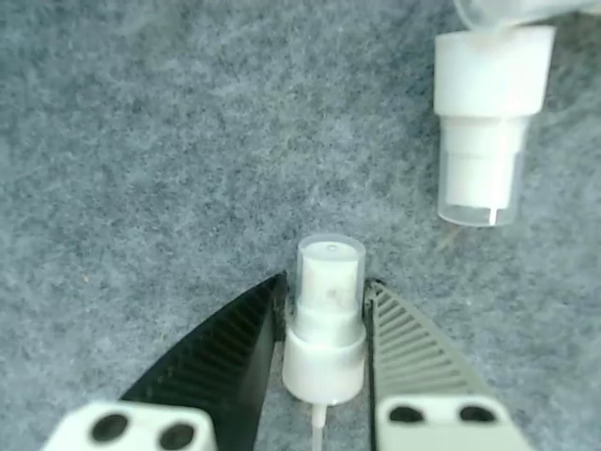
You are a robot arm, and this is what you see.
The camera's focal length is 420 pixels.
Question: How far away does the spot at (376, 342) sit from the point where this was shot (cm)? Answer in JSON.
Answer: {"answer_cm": 9.8}

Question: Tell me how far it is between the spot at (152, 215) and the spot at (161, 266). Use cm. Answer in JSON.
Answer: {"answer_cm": 1.6}

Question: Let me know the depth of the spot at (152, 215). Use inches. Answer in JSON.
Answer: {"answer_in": 4.8}

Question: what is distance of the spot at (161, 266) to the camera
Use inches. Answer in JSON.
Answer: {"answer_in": 5.0}

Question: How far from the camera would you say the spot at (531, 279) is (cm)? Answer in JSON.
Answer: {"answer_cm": 11.8}

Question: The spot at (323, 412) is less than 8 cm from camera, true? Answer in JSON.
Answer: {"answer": false}

